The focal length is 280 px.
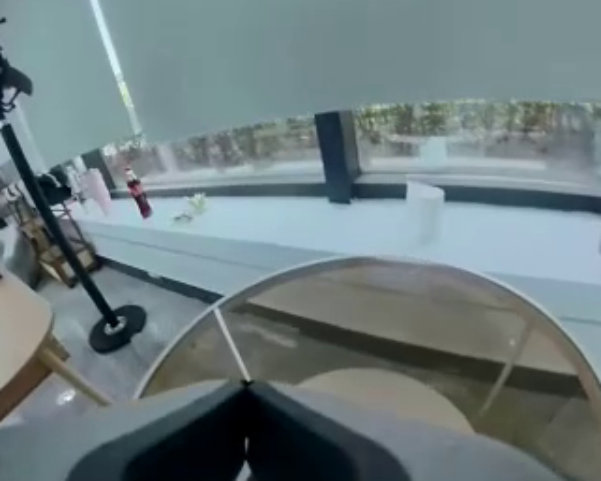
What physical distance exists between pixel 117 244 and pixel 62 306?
0.643 m

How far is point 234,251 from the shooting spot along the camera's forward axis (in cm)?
91.7

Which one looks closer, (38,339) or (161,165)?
(38,339)

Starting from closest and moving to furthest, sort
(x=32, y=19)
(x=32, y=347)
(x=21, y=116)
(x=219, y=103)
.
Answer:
1. (x=32, y=347)
2. (x=219, y=103)
3. (x=32, y=19)
4. (x=21, y=116)

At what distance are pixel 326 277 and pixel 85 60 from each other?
1552mm

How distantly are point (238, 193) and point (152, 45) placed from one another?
2.279 feet

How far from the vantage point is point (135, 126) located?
111.8cm

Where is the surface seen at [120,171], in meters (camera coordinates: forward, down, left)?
(1.663, -0.488, 1.226)

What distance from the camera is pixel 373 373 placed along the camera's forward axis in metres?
0.606

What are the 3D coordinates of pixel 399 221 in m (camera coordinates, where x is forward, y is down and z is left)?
(0.792, -0.052, -0.280)

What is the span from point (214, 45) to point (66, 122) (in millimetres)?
1408

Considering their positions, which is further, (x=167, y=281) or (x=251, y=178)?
(x=167, y=281)

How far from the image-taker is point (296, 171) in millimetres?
1119

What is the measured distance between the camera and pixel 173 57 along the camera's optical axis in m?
0.828

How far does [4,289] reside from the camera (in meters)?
0.715

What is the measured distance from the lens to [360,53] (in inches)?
24.74

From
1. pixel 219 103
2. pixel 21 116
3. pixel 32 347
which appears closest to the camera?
pixel 32 347

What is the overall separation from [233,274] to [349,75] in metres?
0.744

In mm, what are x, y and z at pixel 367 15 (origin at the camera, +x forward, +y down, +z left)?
(570, -527, -179)

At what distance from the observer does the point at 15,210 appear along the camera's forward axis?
165.7 cm

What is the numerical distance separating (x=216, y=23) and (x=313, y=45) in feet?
1.083

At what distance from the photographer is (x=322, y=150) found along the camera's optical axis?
2.862ft

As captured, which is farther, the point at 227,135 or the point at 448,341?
the point at 227,135
